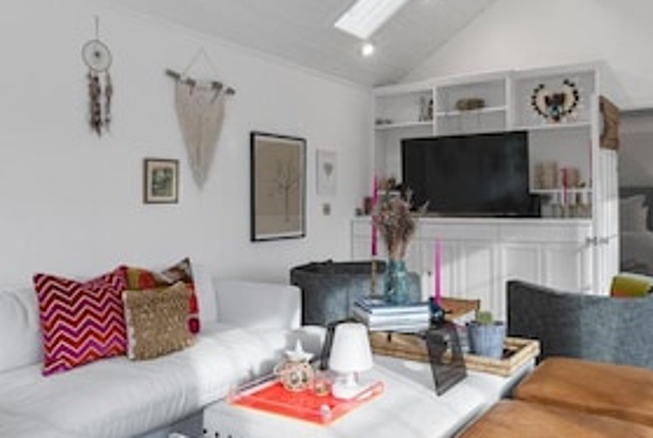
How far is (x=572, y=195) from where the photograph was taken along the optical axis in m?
4.86

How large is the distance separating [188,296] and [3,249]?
871mm

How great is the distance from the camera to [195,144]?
3983mm

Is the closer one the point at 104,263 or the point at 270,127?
the point at 104,263

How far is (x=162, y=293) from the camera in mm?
2992

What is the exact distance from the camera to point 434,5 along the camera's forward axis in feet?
16.3

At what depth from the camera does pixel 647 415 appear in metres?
2.01

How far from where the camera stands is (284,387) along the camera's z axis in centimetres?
218

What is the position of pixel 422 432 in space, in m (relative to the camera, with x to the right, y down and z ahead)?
(0.29, 0.62, 1.82)

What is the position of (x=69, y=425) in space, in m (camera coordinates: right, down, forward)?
(-0.87, 0.70, 2.24)

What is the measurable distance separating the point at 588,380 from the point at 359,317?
966mm

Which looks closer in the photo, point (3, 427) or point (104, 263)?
point (3, 427)

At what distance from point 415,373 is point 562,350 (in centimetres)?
91

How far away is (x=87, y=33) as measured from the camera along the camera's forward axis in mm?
3377

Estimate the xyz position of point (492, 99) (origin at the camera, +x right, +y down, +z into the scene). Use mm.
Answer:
(1469, -1048, 5294)

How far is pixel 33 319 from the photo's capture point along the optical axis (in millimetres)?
2863

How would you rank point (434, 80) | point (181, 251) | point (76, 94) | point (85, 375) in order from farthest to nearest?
point (434, 80)
point (181, 251)
point (76, 94)
point (85, 375)

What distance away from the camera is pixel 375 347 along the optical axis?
2660 millimetres

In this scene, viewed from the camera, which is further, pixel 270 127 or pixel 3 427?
pixel 270 127

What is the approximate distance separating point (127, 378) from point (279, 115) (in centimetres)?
258

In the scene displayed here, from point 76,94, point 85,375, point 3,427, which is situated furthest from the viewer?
point 76,94

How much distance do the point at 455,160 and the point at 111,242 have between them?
111 inches

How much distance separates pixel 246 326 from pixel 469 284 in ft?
7.25
